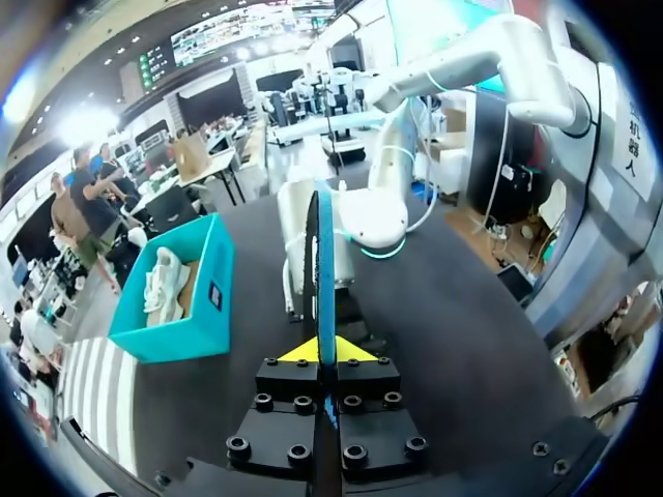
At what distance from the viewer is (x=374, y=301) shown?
1.483 ft

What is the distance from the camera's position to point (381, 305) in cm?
44.0

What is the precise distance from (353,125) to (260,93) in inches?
122.89

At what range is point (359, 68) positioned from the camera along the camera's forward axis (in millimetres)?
3538

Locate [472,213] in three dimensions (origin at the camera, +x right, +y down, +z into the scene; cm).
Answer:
(139.4, -38.9, 177.5)

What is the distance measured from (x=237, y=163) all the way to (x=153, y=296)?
2049 mm

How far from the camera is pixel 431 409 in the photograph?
10.56 inches

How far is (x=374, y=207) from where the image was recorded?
33.2cm

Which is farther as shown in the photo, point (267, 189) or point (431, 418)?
point (267, 189)

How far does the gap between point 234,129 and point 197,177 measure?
275.0cm

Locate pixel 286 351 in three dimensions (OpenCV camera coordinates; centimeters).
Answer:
(-8.4, 19.1, 39.4)

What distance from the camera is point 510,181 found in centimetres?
136.7

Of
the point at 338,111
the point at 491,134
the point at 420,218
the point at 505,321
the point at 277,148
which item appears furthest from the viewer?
the point at 277,148

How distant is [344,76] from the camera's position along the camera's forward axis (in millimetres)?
2040

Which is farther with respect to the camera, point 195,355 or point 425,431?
point 195,355

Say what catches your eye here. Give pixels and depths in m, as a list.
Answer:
- insole (326, 238): 0.092 m
- box (202, 312): 0.353 m

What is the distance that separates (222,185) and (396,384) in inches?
100.84

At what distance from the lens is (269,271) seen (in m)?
0.563
